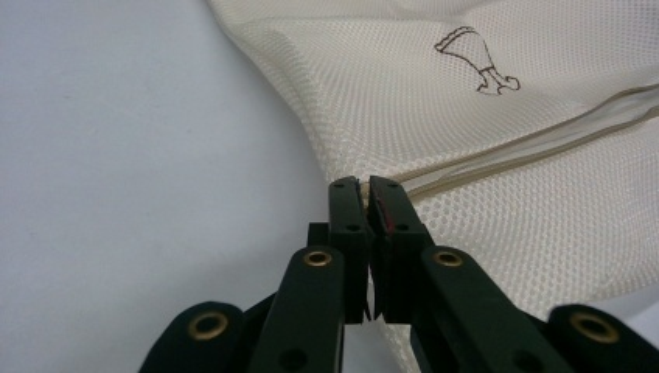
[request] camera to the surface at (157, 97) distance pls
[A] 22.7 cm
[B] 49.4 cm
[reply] A
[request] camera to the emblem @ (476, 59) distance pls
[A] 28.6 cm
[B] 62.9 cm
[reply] A
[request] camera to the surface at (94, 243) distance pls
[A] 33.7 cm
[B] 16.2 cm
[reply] B
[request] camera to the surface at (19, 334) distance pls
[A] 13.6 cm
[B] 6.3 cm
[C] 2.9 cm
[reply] A
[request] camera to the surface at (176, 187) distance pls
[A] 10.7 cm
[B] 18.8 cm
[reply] B
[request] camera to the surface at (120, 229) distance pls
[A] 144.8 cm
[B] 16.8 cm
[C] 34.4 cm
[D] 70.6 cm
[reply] B
